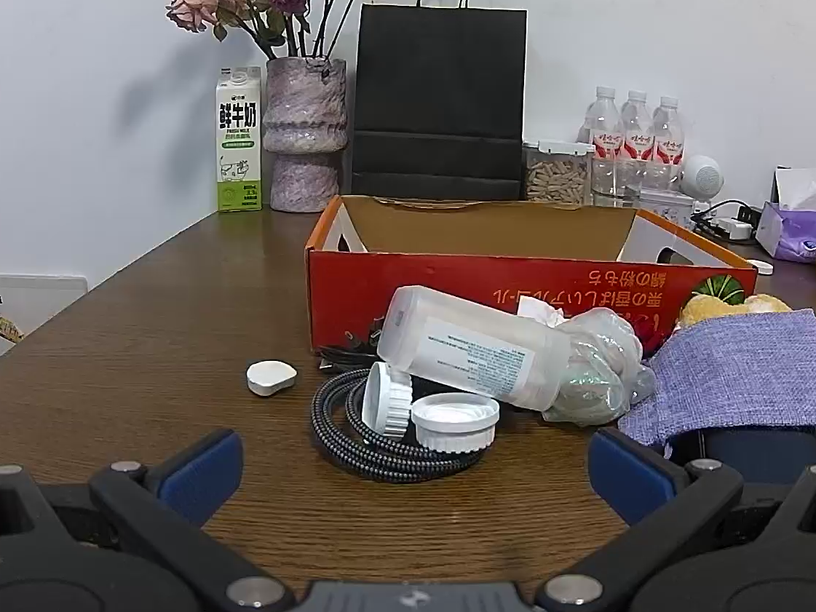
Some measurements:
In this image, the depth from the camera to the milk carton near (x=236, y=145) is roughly 80.8 cm.
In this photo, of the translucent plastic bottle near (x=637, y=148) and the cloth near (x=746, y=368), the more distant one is the translucent plastic bottle.
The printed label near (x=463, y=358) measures 2.7 cm across.
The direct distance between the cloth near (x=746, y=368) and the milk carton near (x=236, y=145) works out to 77.8 cm.
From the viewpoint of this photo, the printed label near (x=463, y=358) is 24.9 cm away.
